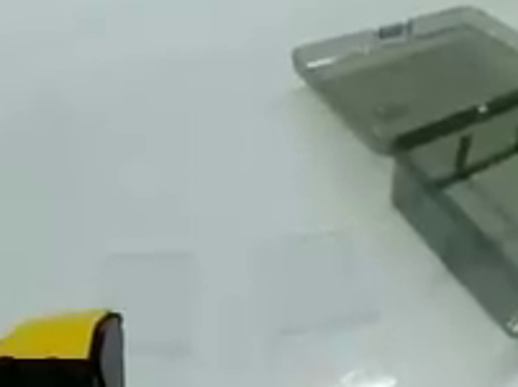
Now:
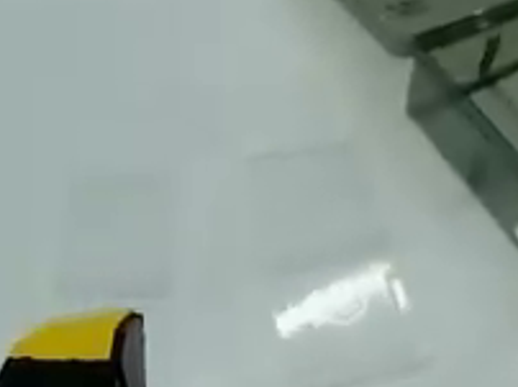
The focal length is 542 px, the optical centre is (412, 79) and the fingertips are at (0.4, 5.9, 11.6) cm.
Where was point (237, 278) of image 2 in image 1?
[239, 346]
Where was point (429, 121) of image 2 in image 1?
[411, 211]
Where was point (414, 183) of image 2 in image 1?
[397, 264]
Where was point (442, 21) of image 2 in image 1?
[421, 123]
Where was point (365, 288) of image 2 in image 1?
[355, 355]
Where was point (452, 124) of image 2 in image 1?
[430, 213]
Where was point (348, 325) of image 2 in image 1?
out of view
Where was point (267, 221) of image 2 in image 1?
[270, 300]
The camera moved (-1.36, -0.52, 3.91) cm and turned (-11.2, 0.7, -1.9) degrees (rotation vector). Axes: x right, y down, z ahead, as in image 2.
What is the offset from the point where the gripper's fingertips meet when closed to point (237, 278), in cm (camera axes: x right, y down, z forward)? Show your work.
Match in image 1: (239, 346)
Lens distortion: too large to triangulate
Estimated depth ≈ 19.2 cm
Right of the camera ≈ -6.8 cm
Down from the camera ≈ 7.7 cm
Offset = (right, down, depth) − fingertips = (-6.8, 7.7, 19.2) − (0.4, 5.9, 11.6) = (-7.2, 1.8, 7.6) cm
Is that point where the fingertips would close? no
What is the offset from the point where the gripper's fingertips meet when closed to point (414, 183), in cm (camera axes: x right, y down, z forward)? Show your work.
Match in image 1: (397, 264)
Lens distortion: too large to triangulate
Estimated depth ≈ 23.6 cm
Right of the camera = (x − centre x) × depth / focal length = (414 − 412) × 23.6 / 542 = 0.1 cm
Down from the camera = (y − centre y) × depth / focal length = (183 − 79) × 23.6 / 542 = 4.5 cm
Offset = (right, down, depth) − fingertips = (0.1, 4.5, 23.6) − (0.4, 5.9, 11.6) = (-0.3, -1.4, 12.0) cm
Is that point where the fingertips would close? no
